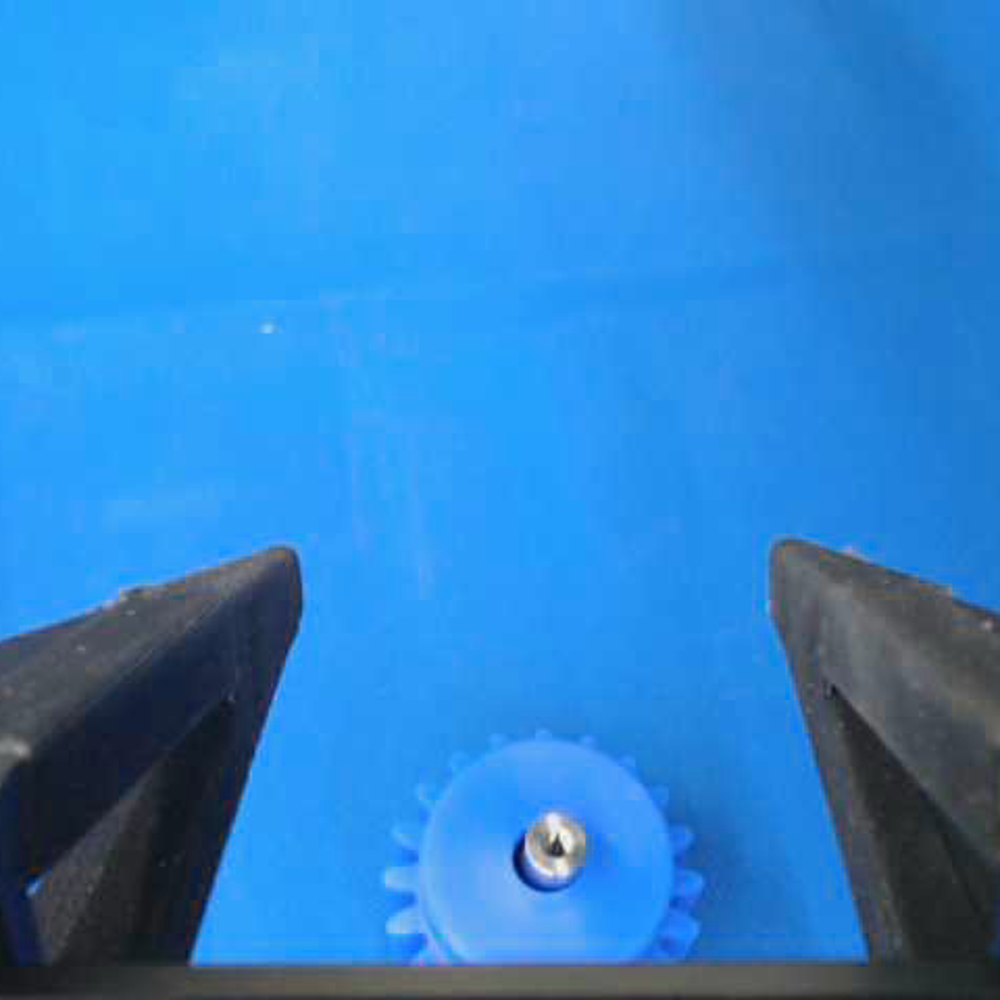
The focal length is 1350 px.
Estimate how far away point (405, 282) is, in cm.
39.2
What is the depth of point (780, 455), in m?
0.366
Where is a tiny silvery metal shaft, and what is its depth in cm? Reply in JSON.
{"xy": [555, 853], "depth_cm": 25.3}
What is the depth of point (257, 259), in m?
0.393
